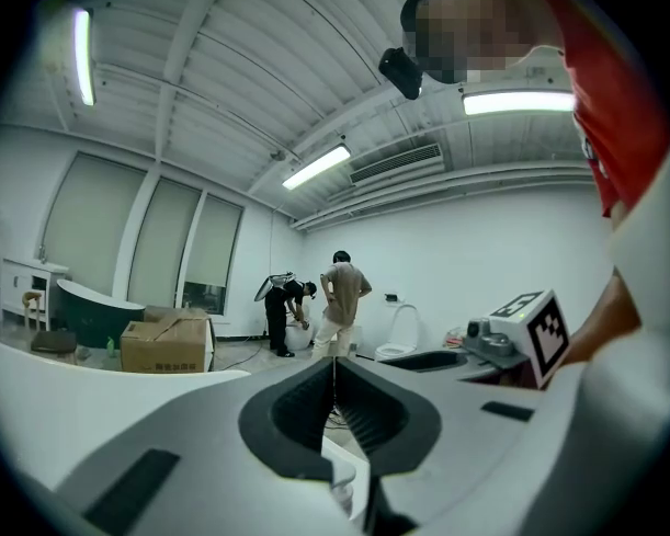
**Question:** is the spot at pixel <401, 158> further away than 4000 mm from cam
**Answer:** No.

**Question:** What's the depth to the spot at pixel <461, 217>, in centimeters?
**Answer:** I'd say 200.3 cm.

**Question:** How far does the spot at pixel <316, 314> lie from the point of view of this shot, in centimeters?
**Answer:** About 313.4 cm from the camera.

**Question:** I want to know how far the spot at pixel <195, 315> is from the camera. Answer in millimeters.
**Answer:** It's roughly 1261 mm from the lens.

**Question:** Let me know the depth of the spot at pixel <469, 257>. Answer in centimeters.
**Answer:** 186.6 cm from the camera.

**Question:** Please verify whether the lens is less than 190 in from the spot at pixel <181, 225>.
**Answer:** Yes.

